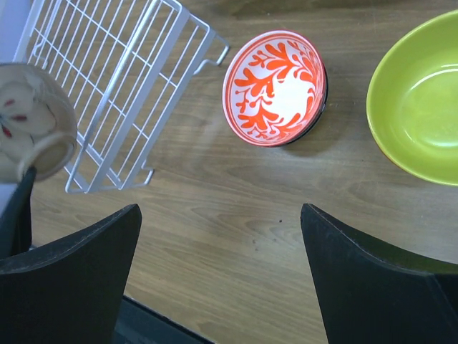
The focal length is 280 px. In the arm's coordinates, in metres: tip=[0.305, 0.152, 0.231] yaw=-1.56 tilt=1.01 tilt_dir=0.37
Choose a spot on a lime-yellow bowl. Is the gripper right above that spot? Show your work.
Lime-yellow bowl: at (412, 93)
Going straight down, the gripper lands at: (313, 195)
Gap right in the picture ~ 0.099 m
Gap up in the picture ~ 0.084 m
Picture right, in the arm's axes = (cos(yaw), sin(yaw)) = (cos(-1.56), sin(-1.56)) = (0.011, -1.000)
Picture up, in the arm's axes = (-sin(yaw), cos(yaw)) = (1.000, 0.011)
Move = gap right * picture right + gap up * picture up = 0.099 * (0.011, -1.000) + 0.084 * (1.000, 0.011) = (0.085, -0.098) m
New position = tip + move = (0.305, 0.152) + (0.085, -0.098) = (0.390, 0.054) m
Length of the move = sqrt(0.085**2 + (-0.098)**2) = 0.130 m
Lined up (within 0.02 m)? 0.130 >= 0.02, so no
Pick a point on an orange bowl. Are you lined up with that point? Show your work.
Orange bowl: at (275, 82)
Going straight down, the gripper lands at: (313, 195)
Gap right in the picture ~ -0.031 m
Gap up in the picture ~ 0.130 m
Picture right, in the arm's axes = (cos(yaw), sin(yaw)) = (cos(-1.56), sin(-1.56)) = (0.011, -1.000)
Picture up, in the arm's axes = (-sin(yaw), cos(yaw)) = (1.000, 0.011)
Move = gap right * picture right + gap up * picture up = -0.031 * (0.011, -1.000) + 0.130 * (1.000, 0.011) = (0.130, 0.032) m
New position = tip + move = (0.305, 0.152) + (0.130, 0.032) = (0.435, 0.184) m
Length of the move = sqrt(0.130**2 + 0.032**2) = 0.134 m
Lined up (within 0.02 m)? 0.134 >= 0.02, so no
